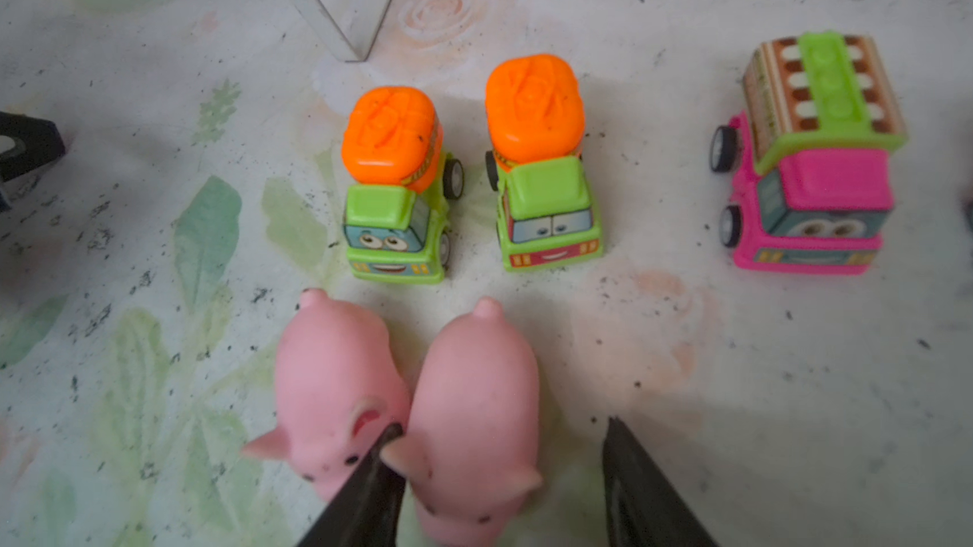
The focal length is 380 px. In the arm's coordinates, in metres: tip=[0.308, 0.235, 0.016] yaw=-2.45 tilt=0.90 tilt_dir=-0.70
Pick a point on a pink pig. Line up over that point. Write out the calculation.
Pink pig: pixel (475, 396)
Where the gripper would land: (499, 443)
Error right in the picture ≈ -0.002 m
Error up in the picture ≈ 0.010 m
Picture right, in the arm's axes = (cos(yaw), sin(yaw)) = (cos(-2.45), sin(-2.45)) = (-0.770, -0.638)
Picture up, in the arm's axes = (-sin(yaw), cos(yaw)) = (0.638, -0.770)
Move = error right * picture right + error up * picture up = -0.002 * (-0.770, -0.638) + 0.010 * (0.638, -0.770) = (0.008, -0.006) m
Goal = tip + move = (0.308, 0.235) + (0.008, -0.006) = (0.316, 0.229) m
Distance to move = sqrt(0.008^2 + (-0.006)^2) = 0.010 m
Already lined up (within 0.02 m)? 0.010 < 0.02, so yes
